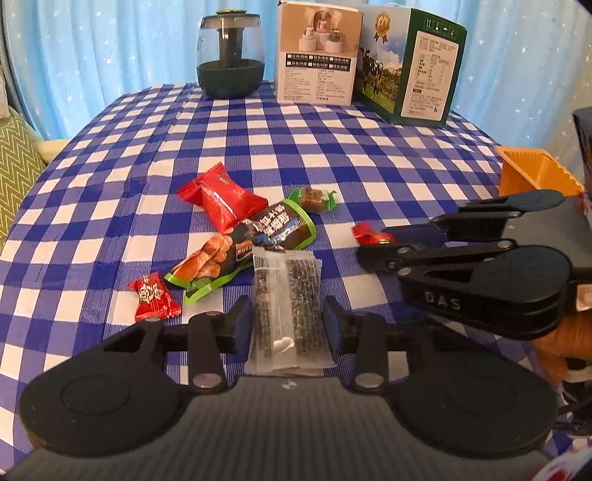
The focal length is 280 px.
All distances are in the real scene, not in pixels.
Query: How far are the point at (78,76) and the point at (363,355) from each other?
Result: 116.4 centimeters
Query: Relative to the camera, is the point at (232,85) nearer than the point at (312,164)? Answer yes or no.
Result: no
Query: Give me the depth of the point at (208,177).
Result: 22.7 centimeters
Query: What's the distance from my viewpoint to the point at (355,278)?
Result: 19.6 centimeters
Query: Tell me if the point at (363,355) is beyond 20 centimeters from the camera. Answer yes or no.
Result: no
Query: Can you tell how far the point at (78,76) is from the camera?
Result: 66.6 centimeters
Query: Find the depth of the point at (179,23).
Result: 56.1 centimeters
